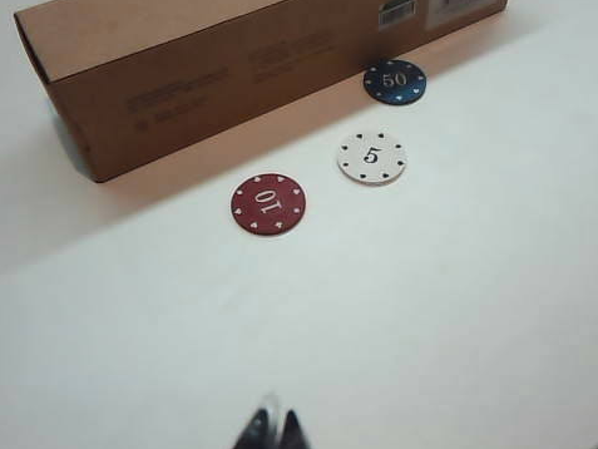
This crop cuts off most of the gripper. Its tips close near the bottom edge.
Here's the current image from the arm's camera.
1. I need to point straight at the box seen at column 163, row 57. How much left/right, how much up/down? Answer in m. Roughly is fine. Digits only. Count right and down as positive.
(-0.07, -0.01)
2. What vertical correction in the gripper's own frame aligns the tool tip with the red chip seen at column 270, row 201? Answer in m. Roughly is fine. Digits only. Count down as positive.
0.06
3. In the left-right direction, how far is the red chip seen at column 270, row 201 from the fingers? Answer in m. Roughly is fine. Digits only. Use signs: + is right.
-0.02
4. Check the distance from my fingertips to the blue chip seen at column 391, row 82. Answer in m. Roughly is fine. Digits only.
0.28
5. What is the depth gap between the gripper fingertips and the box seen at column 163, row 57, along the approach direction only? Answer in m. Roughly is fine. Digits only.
0.21
